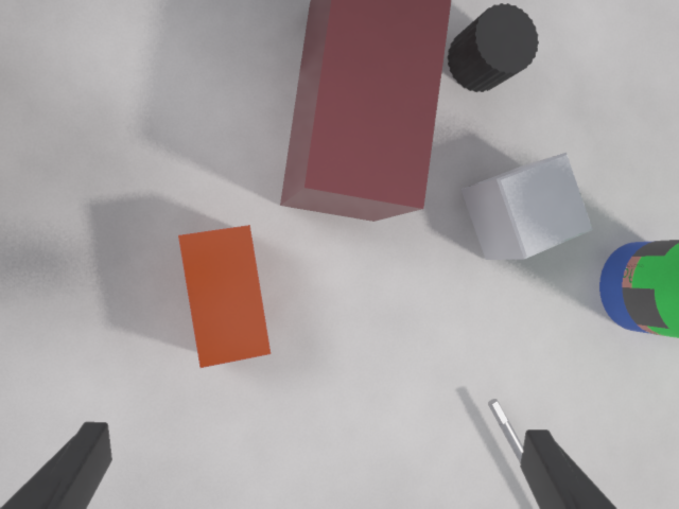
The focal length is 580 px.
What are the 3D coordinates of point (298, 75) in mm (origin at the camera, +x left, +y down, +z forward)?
(17, -74, 237)

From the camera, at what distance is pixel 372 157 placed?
0.186 metres

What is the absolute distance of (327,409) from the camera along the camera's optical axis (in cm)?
23.7

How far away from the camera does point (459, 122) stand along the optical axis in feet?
0.832

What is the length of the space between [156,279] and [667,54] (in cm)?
26.1

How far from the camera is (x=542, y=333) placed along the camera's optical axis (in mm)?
261

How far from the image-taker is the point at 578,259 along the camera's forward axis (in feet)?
0.875

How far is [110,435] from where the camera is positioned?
0.217 metres

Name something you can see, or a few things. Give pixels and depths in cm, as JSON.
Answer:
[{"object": "block", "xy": [224, 295], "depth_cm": 19.5}, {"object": "cap", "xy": [493, 48], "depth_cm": 22.9}]

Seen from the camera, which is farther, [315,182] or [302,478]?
[302,478]

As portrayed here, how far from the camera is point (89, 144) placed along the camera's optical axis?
0.713 ft

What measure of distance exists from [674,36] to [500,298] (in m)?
0.158

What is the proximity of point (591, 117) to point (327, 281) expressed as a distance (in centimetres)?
14.8

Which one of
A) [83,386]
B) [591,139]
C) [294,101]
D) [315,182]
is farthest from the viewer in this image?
[591,139]

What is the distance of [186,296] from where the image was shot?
0.737 ft

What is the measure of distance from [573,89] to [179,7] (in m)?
0.177

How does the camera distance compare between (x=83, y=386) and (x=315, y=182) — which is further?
(x=83, y=386)

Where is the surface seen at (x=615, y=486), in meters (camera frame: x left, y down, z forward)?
(-0.129, 0.108, 0.269)
